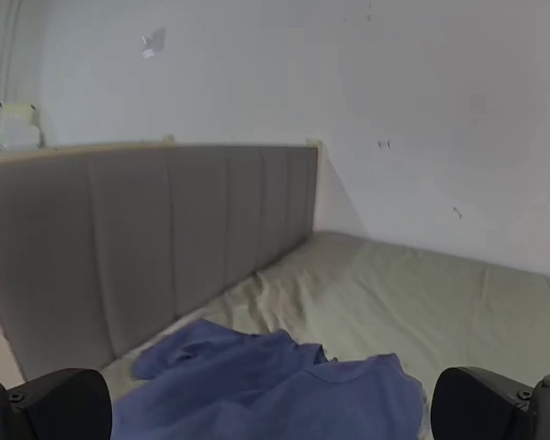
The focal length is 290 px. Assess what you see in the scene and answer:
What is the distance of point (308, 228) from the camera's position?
1.116 meters

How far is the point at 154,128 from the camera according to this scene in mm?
1643

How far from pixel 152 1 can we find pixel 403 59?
161.1 centimetres

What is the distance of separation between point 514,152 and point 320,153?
0.777 metres

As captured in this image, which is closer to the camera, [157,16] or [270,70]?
[270,70]

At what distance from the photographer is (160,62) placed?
60.04 inches

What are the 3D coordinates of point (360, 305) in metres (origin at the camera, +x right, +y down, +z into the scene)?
(0.201, 0.200, 0.649)

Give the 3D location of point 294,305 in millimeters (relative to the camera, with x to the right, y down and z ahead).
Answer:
(44, 192, 641)

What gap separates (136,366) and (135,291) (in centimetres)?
12.7

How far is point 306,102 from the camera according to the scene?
118.6 centimetres

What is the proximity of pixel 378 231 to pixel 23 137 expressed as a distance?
3565 mm

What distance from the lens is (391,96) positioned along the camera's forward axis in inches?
40.12

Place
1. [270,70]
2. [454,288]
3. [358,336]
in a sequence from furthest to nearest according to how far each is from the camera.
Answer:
[270,70] > [454,288] > [358,336]

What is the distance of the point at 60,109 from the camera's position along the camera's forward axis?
225.8cm

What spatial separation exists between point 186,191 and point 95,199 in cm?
18.8

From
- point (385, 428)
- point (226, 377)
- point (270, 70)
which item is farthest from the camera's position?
point (270, 70)

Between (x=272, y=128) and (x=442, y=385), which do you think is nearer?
(x=442, y=385)

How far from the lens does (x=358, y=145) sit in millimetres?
1130

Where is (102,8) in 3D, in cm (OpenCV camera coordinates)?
(-141.0, -175.5, 171.9)

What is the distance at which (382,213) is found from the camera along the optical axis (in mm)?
1141

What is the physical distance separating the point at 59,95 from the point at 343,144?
2.831 m

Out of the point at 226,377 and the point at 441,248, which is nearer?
the point at 226,377

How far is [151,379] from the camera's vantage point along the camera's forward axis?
0.375 m
